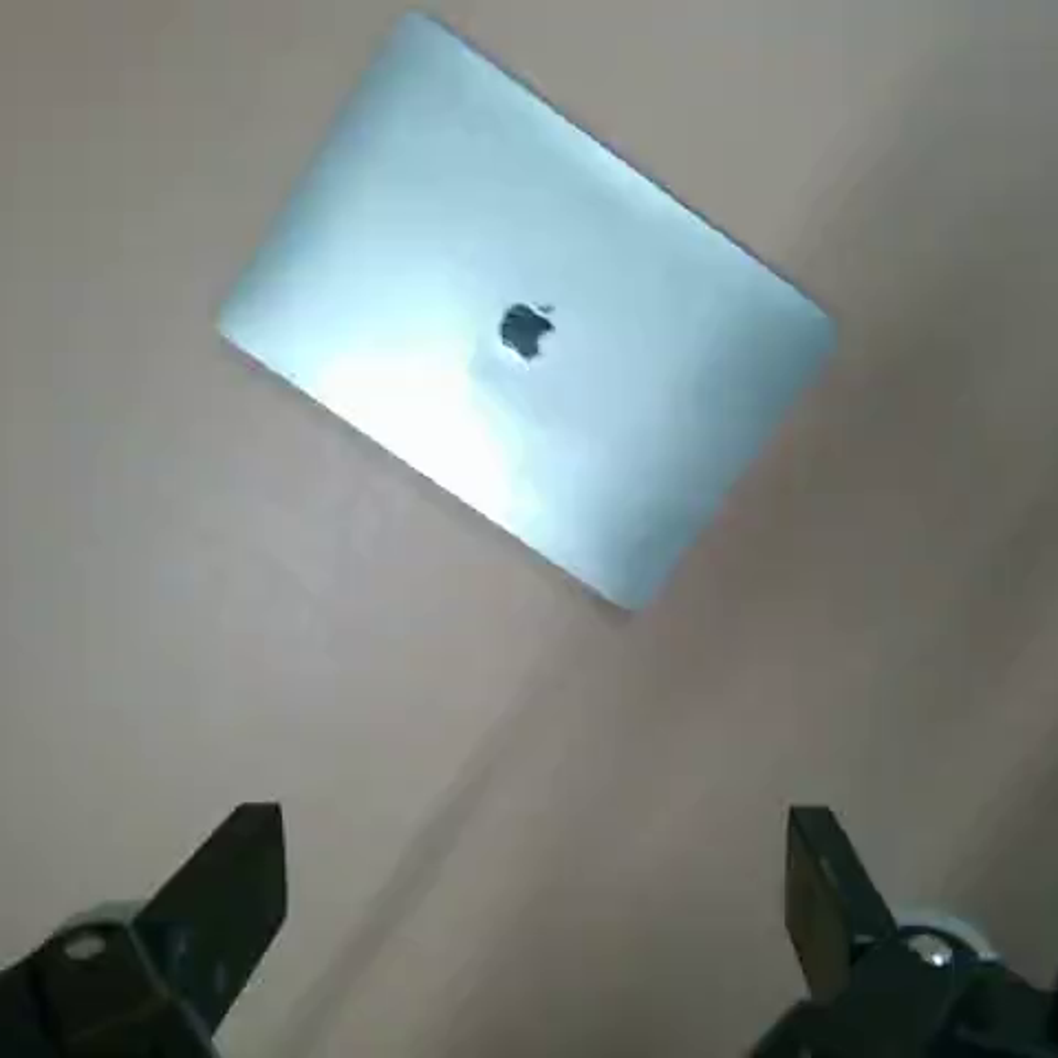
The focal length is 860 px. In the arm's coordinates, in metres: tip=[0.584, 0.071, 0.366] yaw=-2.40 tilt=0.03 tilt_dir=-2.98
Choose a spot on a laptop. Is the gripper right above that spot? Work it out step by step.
Laptop: pixel (472, 281)
Where the gripper would land: (564, 538)
Gap right in the image ≈ -0.051 m
Gap up in the image ≈ 0.150 m
Image right, in the arm's axes = (cos(yaw), sin(yaw)) = (cos(-2.40), sin(-2.40)) = (-0.737, -0.675)
Image up, in the arm's axes = (-sin(yaw), cos(yaw)) = (0.675, -0.737)
Move = gap right × image right + gap up × image up = -0.051 × (-0.737, -0.675) + 0.150 × (0.675, -0.737) = (0.139, -0.076) m
Target = tip + move = (0.584, 0.071) + (0.139, -0.076) = (0.723, -0.005) m
Length of the move = √(0.139² + (-0.076)²) = 0.158 m
Lined up (within 0.02 m)? 0.158 ≥ 0.02, so no
